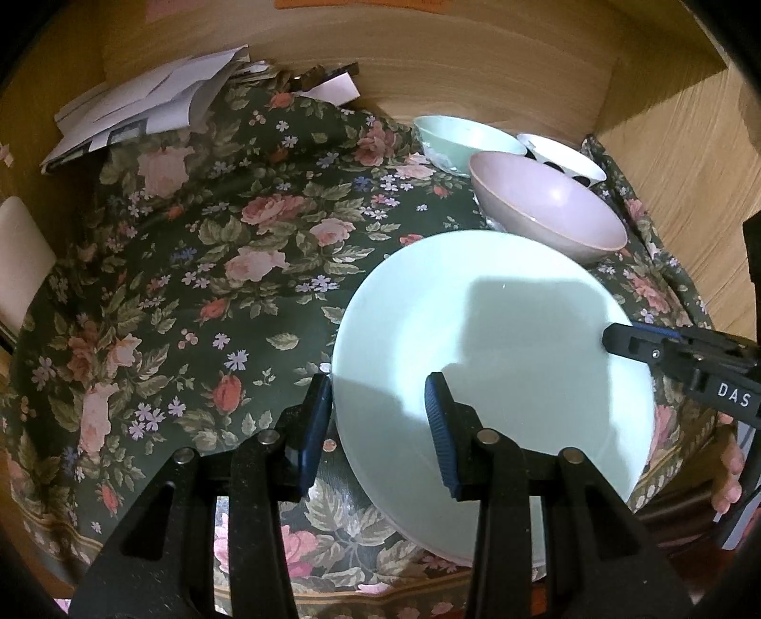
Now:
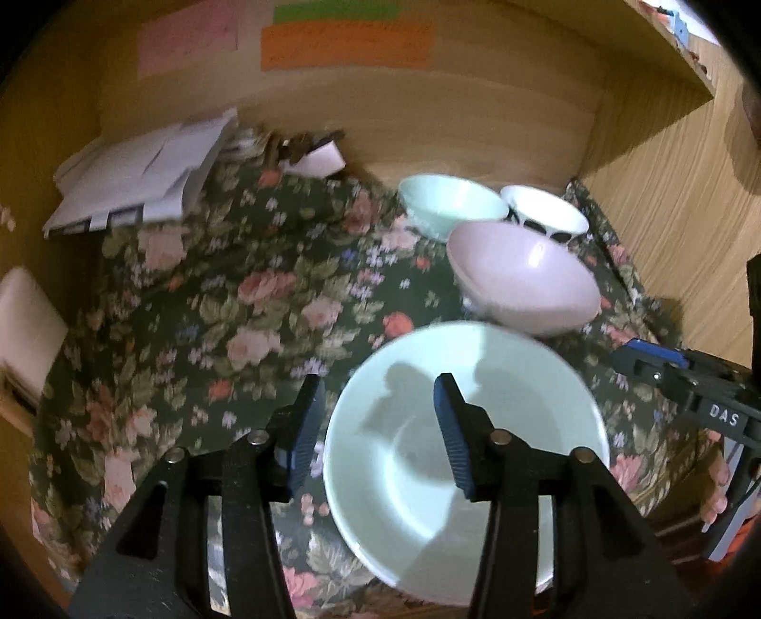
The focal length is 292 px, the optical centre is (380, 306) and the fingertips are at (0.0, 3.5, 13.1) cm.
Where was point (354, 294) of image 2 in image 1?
[367, 215]
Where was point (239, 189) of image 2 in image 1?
[249, 109]
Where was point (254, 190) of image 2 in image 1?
[265, 111]
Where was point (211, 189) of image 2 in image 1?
[219, 109]
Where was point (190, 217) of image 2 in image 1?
[196, 136]
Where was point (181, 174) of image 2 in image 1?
[190, 85]
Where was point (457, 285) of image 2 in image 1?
[480, 208]
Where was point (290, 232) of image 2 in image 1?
[300, 159]
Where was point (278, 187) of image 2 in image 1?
[290, 109]
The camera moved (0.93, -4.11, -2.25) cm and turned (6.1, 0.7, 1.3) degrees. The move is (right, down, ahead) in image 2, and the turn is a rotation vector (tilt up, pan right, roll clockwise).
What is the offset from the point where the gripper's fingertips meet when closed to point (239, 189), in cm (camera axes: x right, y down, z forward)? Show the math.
Match in image 1: (249, 109)
Lens distortion: too large to triangulate
Depth by eye ≈ 23.6 cm
Right of the camera ≈ -13.2 cm
Down from the camera ≈ -11.0 cm
Offset = (right, down, depth) − fingertips = (-13.2, -11.0, 23.6) − (0.0, 3.5, 13.1) = (-13.2, -14.5, 10.5) cm
Between the fingers? no
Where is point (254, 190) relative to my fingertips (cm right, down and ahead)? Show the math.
Match in image 1: (265, 111)
Lens distortion: too large to triangulate
Depth by eye ≈ 24.5 cm
Right of the camera ≈ -12.0 cm
Down from the camera ≈ -11.1 cm
Offset = (right, down, depth) − fingertips = (-12.0, -11.1, 24.5) − (0.0, 3.5, 13.1) = (-12.0, -14.6, 11.4) cm
Between the fingers? no
